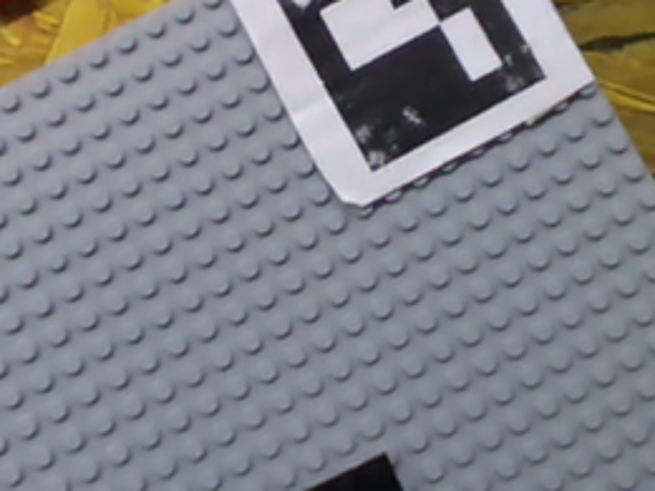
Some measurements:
the depth at the surface at (512,167)? Report lengths in cm. Leave out the unit.
28
What distance is the surface at (512,373) from the camera at? Report lengths in cm. Leave out the unit.
28
Would you say the surface at (39,484) sits under 10 cm away from the camera?
nope
need distance the surface at (147,86) to the surface at (39,484)
Report lengths in cm. Leave out the unit.
10
